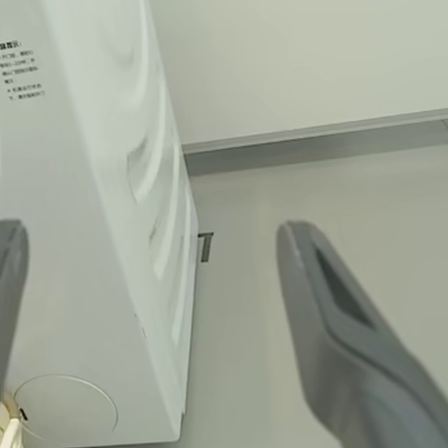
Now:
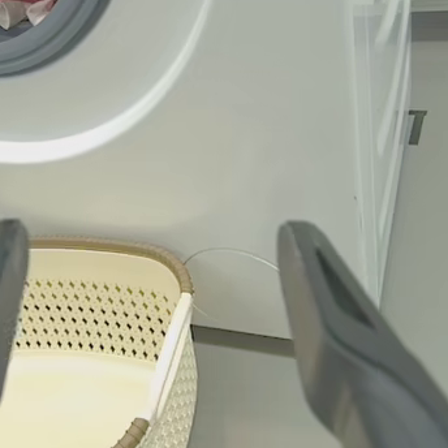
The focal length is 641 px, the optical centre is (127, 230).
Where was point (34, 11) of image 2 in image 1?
out of view
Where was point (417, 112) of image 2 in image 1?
[205, 234]
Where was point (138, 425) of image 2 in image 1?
out of view
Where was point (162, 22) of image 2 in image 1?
out of view
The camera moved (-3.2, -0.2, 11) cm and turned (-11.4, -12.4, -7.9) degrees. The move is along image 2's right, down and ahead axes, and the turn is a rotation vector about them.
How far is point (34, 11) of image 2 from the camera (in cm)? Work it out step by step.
In image 1: out of view, so can't triangulate
Depth by eye ~ 52.9 cm
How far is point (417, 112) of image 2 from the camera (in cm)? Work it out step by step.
In image 1: (205, 234)
Lens distortion: small
Corrected for the turn = (205, 234) rotated by (11.4, 12.4, 7.9) degrees = (362, 123)
Disparity in x = 362 - 417 = -55 px
Pixels from centre = 362 - 127 = 235 px
Depth = (focal length * move right - pixels from centre * move ahead) / disparity = (641 * (-3.2) - 235 * 11) / (-55) = (-2051.2 - 2585) / (-55) = -4636.2 / (-55) = 84.3 cm
